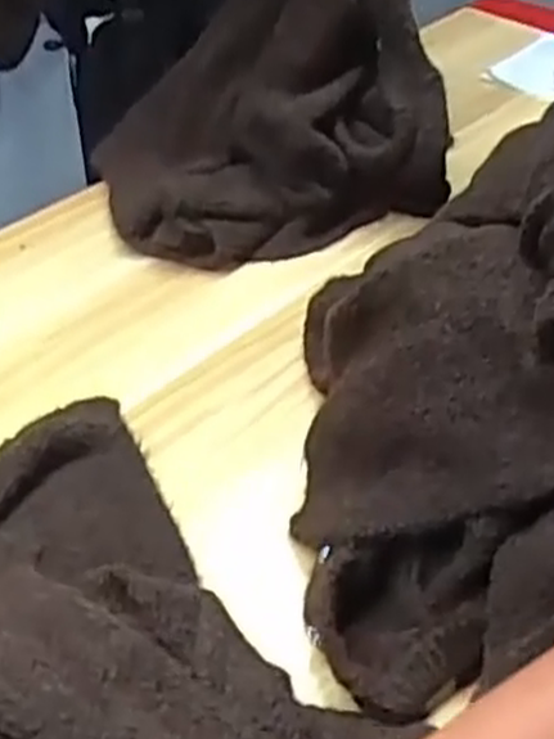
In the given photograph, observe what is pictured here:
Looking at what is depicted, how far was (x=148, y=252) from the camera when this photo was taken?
1.010m

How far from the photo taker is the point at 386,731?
587 millimetres

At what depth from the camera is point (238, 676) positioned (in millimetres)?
562

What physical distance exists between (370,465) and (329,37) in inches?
20.69

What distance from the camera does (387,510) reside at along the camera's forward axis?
0.674m

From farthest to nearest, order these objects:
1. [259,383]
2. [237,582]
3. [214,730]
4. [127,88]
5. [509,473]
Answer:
[127,88] > [259,383] > [237,582] > [509,473] > [214,730]

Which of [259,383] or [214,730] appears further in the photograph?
[259,383]

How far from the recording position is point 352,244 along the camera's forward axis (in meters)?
1.041

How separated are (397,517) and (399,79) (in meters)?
0.517

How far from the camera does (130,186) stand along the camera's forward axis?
1.095 metres

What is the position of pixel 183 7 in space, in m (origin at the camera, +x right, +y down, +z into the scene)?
(-0.106, -0.408, 1.135)

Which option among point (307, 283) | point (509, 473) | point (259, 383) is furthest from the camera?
point (307, 283)

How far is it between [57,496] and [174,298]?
306 mm

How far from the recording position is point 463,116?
1.366 m

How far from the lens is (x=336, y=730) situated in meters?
0.567

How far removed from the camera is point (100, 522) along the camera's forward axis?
0.731m

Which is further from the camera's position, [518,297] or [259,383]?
[259,383]

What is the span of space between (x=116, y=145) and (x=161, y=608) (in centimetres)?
60.1

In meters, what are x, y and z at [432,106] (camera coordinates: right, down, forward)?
(0.163, -0.274, 1.046)

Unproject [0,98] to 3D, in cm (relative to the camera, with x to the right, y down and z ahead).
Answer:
(-44.2, -43.3, 160.3)

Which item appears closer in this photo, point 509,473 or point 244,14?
point 509,473

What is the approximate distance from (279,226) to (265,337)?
0.154 meters

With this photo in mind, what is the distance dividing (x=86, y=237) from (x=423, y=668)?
589 millimetres
